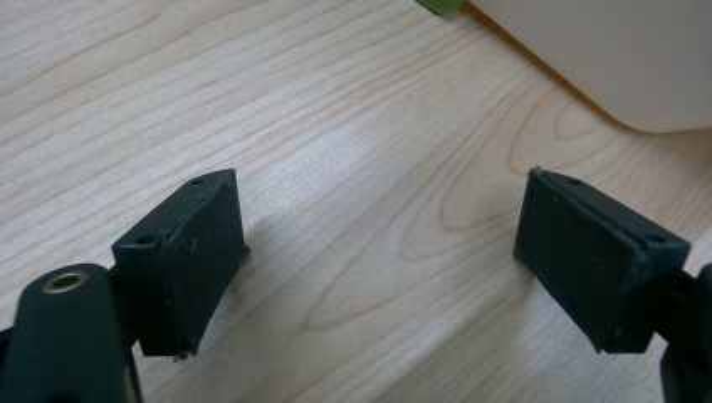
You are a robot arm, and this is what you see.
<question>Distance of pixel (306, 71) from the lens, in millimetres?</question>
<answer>Approximately 129 millimetres.</answer>
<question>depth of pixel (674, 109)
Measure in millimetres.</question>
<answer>Approximately 106 millimetres.</answer>
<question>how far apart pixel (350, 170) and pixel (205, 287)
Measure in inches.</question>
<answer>Approximately 2.2 inches.</answer>
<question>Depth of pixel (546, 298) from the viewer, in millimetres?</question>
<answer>Approximately 96 millimetres.</answer>
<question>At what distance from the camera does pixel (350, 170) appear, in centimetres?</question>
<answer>Approximately 11.2 centimetres.</answer>
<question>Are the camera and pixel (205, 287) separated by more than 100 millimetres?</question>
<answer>No.</answer>
